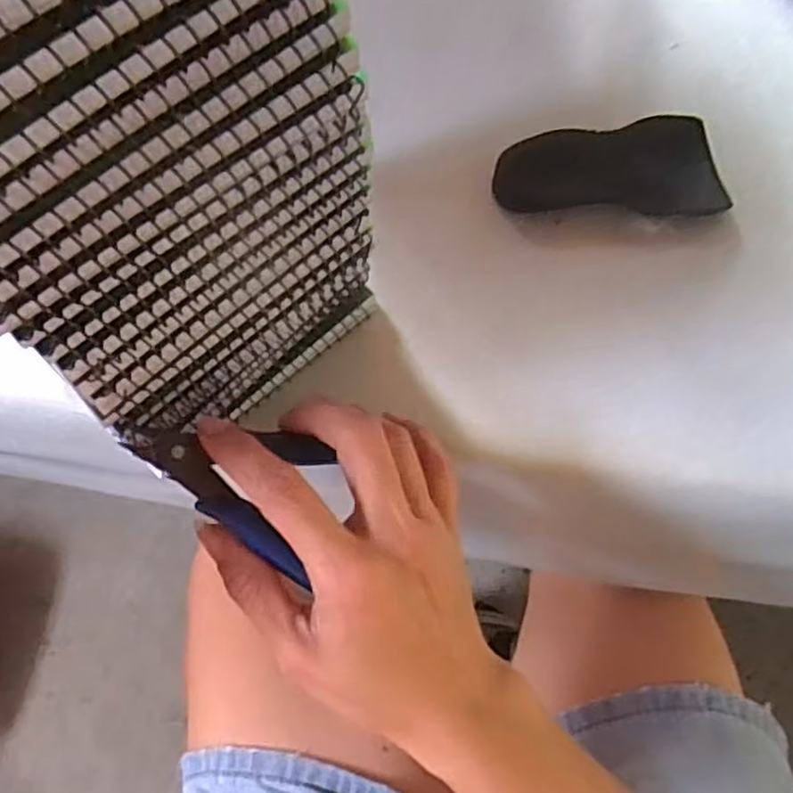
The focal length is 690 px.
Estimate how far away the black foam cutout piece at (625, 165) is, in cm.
36.1
